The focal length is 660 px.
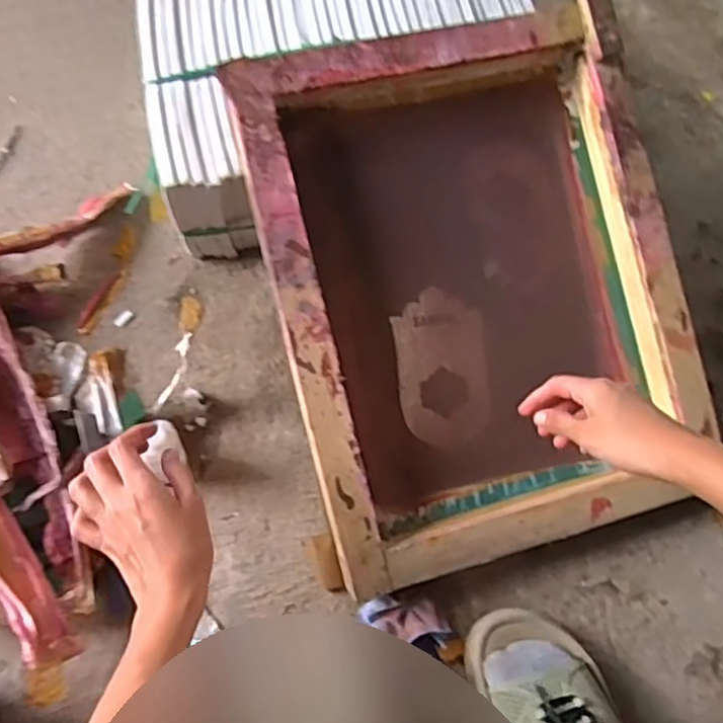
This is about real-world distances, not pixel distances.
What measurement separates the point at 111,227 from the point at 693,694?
28.24 inches

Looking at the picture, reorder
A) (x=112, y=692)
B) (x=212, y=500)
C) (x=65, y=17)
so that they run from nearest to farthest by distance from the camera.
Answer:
(x=112, y=692), (x=212, y=500), (x=65, y=17)

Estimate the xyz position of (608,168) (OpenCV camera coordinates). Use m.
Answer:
(0.235, -0.185, 0.639)

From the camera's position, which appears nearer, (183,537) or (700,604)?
(183,537)

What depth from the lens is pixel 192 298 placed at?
0.697 metres

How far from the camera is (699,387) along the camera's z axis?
25.22 inches

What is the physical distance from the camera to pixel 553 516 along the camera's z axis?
608mm

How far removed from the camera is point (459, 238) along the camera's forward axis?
65.5 centimetres

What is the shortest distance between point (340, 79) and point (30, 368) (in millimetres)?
407

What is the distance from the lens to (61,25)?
835 millimetres

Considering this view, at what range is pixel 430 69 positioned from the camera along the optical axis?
1.931 feet

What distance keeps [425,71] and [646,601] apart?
52.7cm

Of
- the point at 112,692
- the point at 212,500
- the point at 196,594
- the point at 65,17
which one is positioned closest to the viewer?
the point at 112,692

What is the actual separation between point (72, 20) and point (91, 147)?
0.761 feet

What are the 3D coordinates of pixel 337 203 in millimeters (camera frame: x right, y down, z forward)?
(-23, -151, 622)

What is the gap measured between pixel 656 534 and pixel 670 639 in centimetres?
9.1

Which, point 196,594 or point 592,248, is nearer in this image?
point 196,594

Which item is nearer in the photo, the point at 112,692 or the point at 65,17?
the point at 112,692

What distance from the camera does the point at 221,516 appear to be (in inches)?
24.20

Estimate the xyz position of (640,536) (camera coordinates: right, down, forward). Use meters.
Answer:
(0.261, 0.163, 0.648)

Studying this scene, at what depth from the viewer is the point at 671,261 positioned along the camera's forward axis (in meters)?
0.637

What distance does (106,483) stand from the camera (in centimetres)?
45.4

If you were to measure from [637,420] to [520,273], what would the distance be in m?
0.267
